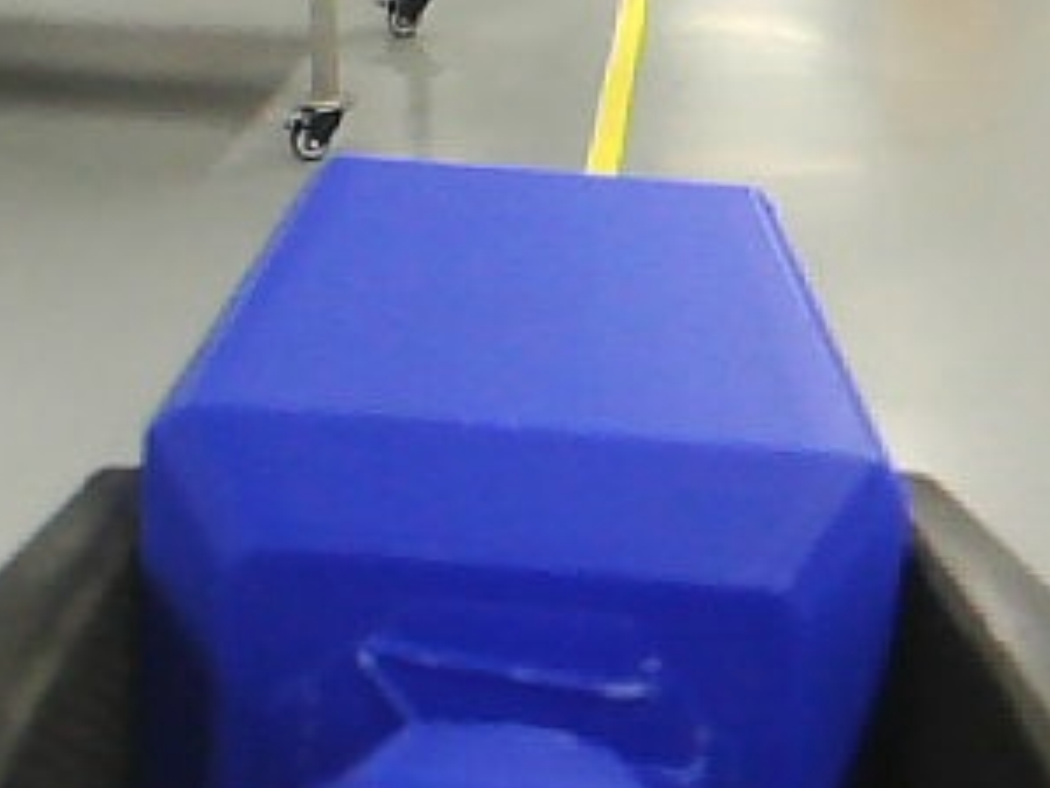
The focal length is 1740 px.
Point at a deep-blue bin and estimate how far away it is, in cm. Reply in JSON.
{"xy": [516, 457], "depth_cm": 12.7}
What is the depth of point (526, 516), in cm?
12.4
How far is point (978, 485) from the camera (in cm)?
204.0
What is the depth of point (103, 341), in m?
2.352
